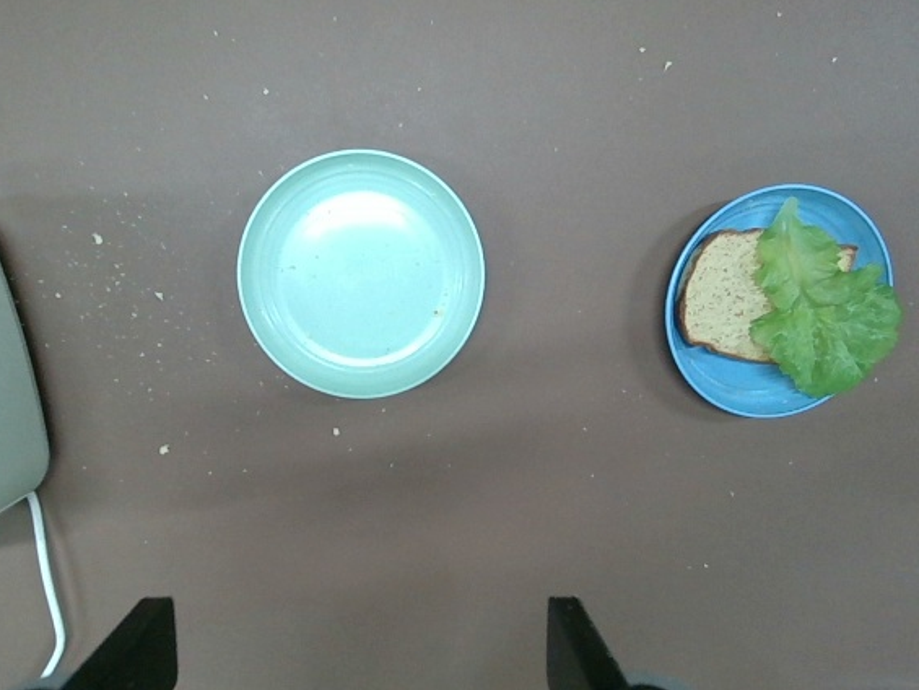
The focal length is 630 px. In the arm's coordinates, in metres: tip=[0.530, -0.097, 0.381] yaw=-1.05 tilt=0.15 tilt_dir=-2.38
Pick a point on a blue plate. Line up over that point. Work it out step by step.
Blue plate: pixel (360, 274)
Where the gripper would land: (374, 342)
Offset right in the picture ≈ -0.010 m
Offset up in the picture ≈ 0.057 m
Picture right, in the arm's axes = (cos(yaw), sin(yaw)) = (cos(-1.05), sin(-1.05)) = (0.498, -0.867)
Picture up, in the arm's axes = (-sin(yaw), cos(yaw)) = (0.867, 0.498)
Move = offset right · picture right + offset up · picture up = -0.010 · (0.498, -0.867) + 0.057 · (0.867, 0.498) = (0.044, 0.037) m
New position = tip + move = (0.530, -0.097) + (0.044, 0.037) = (0.574, -0.060) m
Distance to move = √(0.044² + 0.037²) = 0.057 m
Lined up to begin with (within 0.02 m)? 0.057 ≥ 0.02, so no
